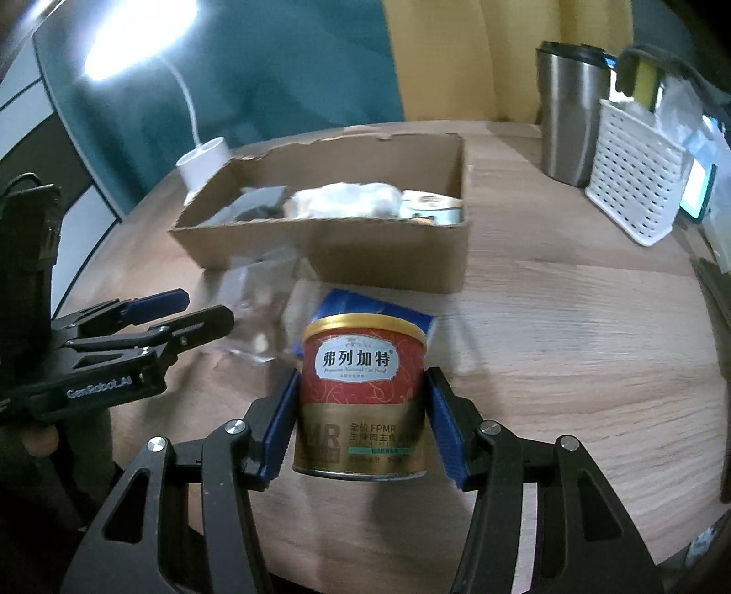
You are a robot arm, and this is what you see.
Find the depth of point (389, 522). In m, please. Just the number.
0.112
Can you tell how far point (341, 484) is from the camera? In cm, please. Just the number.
13.0
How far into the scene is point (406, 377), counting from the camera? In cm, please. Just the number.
9.9
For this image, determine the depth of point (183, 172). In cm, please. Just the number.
35.2
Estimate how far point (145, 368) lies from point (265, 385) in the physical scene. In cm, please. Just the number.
9.1
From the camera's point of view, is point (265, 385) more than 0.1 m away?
Yes.
